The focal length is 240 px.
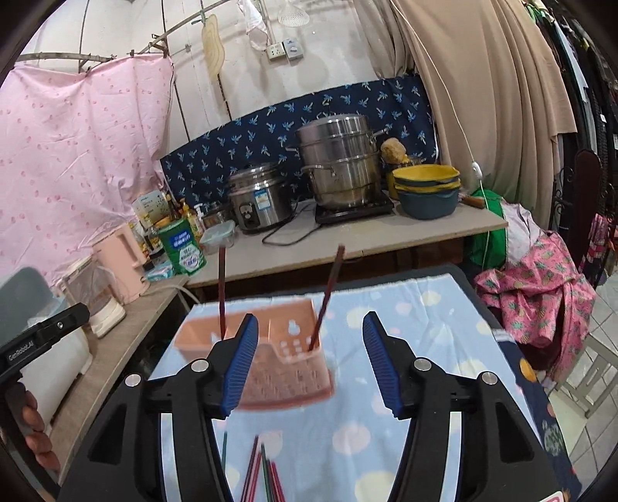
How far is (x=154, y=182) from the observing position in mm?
1086

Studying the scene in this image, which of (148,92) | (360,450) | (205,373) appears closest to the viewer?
(205,373)

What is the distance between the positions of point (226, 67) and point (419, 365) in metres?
1.468

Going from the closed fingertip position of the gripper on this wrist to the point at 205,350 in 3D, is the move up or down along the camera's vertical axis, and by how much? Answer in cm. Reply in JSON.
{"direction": "down", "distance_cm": 6.9}

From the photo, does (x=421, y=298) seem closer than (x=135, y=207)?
Yes

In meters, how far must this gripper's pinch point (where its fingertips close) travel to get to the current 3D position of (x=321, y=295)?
0.407

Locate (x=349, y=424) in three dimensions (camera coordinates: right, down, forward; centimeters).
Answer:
(5.1, 21.7, 25.7)

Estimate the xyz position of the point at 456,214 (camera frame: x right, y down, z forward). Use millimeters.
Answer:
(492, -154, 691)

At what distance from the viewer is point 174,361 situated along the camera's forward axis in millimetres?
421

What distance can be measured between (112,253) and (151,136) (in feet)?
2.522

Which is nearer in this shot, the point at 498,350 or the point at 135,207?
the point at 498,350

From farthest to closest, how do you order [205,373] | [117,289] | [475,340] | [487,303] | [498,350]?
[487,303] → [117,289] → [475,340] → [498,350] → [205,373]

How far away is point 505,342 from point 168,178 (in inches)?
61.58

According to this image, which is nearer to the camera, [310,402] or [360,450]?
[360,450]

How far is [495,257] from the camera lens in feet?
2.245

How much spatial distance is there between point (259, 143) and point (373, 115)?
0.562 meters

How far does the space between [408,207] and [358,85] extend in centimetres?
66.6

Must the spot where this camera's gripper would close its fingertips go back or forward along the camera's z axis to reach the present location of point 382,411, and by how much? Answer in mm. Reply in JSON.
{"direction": "forward", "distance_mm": 133}

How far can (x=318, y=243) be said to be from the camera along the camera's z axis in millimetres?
740

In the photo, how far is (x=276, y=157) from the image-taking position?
1080 millimetres

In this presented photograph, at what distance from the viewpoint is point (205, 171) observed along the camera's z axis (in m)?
1.132

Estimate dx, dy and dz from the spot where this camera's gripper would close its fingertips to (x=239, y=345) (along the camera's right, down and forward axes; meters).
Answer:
(-0.030, -0.002, -0.040)

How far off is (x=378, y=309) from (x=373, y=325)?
37.1cm

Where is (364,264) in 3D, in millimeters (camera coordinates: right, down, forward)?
(175, 16, 768)

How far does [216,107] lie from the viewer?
1045mm

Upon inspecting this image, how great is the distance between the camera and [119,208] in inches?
33.11

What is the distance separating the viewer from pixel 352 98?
916 millimetres
